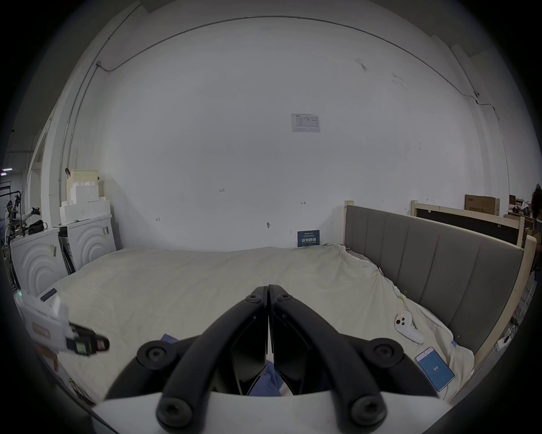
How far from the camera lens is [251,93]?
1.054 meters

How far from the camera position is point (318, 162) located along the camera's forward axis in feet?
3.762

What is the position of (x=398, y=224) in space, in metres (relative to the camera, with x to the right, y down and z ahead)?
(0.533, 0.029, 0.534)

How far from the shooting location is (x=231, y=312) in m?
0.071

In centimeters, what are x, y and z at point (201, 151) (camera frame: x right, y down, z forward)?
(-55.3, -51.8, 112.5)

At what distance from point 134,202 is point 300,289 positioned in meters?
1.611

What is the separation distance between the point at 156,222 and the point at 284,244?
1146mm

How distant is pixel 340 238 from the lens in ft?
4.032

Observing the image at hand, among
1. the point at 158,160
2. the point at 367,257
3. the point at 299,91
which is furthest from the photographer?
the point at 158,160

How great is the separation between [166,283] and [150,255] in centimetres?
54.7

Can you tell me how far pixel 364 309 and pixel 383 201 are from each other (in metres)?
1.108

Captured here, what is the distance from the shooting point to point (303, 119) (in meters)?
1.096

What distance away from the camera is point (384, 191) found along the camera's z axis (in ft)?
3.867

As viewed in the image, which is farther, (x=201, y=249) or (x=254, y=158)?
(x=201, y=249)

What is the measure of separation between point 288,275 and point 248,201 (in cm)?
64.5

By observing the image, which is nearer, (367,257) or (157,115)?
(367,257)

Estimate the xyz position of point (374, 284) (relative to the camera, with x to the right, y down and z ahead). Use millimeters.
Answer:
(432, 279, 544)

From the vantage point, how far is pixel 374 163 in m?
1.143

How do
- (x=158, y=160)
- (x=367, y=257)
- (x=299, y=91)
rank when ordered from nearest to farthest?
1. (x=367, y=257)
2. (x=299, y=91)
3. (x=158, y=160)

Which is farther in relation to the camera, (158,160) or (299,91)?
(158,160)

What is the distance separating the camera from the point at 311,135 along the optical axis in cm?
111.5

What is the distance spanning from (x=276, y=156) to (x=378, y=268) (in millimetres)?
986

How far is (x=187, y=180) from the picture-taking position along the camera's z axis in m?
1.157
